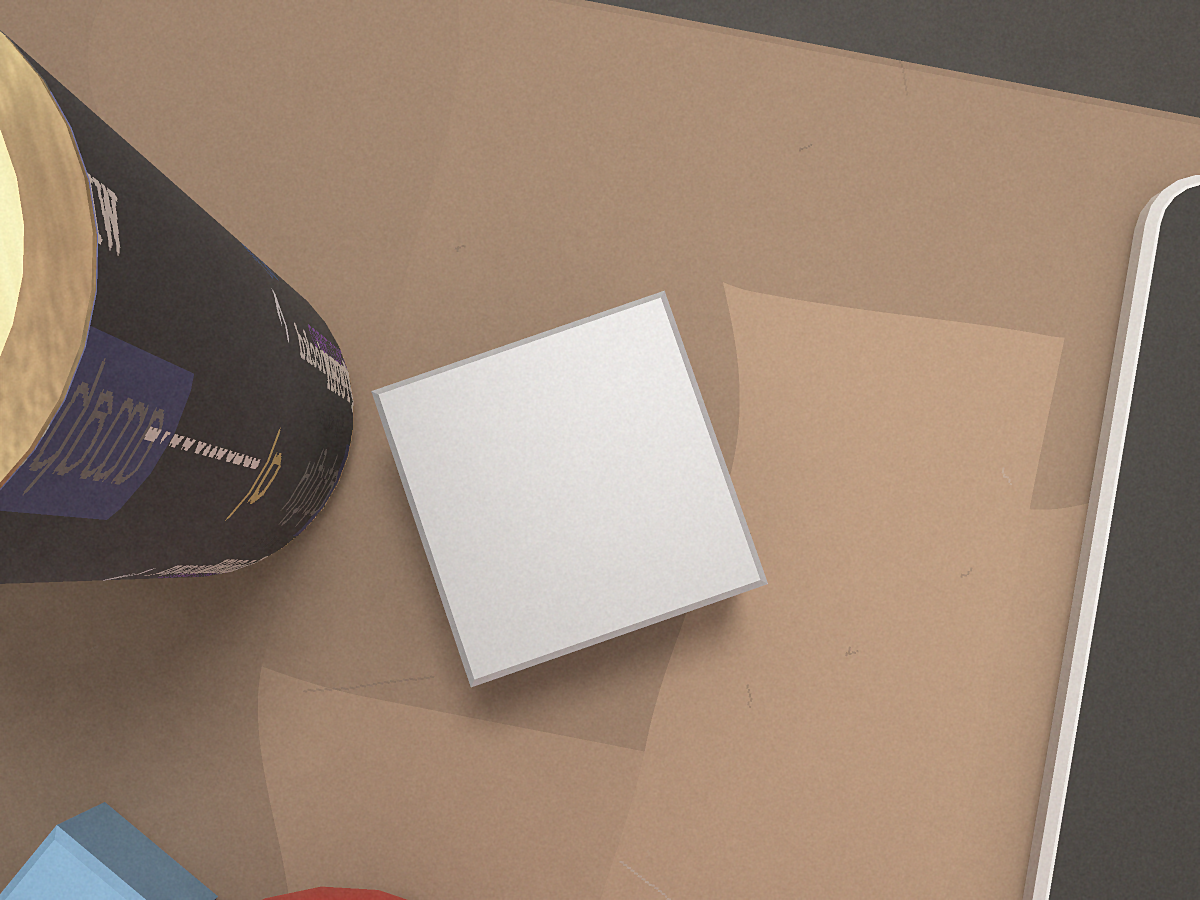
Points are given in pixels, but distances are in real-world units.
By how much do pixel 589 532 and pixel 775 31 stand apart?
2.510 ft

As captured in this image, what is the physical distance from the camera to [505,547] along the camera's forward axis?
20.5cm

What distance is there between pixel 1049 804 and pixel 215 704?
0.448 feet

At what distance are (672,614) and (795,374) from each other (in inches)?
2.44

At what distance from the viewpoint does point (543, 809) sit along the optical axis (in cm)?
24.5

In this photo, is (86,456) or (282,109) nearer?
(86,456)

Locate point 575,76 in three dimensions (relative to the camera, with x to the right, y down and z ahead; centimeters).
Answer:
(-0.4, -6.4, 25.4)

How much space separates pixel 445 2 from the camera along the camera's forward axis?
25.5 cm

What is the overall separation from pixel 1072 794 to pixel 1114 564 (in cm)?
3.7

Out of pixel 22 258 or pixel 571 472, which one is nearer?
pixel 22 258

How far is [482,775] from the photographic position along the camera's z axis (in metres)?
0.245

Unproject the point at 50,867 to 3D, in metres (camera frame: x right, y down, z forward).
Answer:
(-0.081, 0.062, 0.221)

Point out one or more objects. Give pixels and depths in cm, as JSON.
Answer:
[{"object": "block", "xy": [568, 488], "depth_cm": 20.5}]

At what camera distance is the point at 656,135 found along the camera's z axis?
25.3 centimetres

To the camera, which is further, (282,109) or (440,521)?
(282,109)

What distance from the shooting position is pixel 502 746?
24.6 cm

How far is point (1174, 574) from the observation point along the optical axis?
9.42 inches

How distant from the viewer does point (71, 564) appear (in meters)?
0.160
